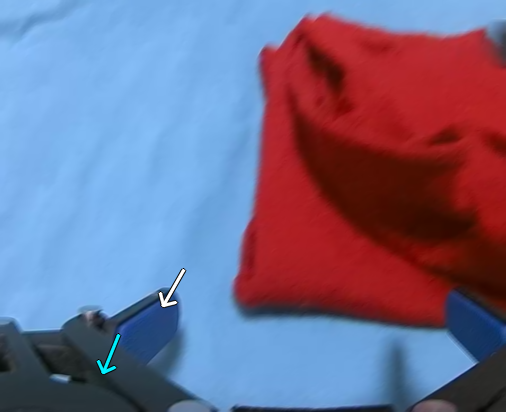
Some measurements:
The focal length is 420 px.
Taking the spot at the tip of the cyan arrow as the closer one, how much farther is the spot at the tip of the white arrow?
Approx. 2.2 inches
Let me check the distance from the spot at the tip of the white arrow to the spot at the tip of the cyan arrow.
Approx. 2.2 inches
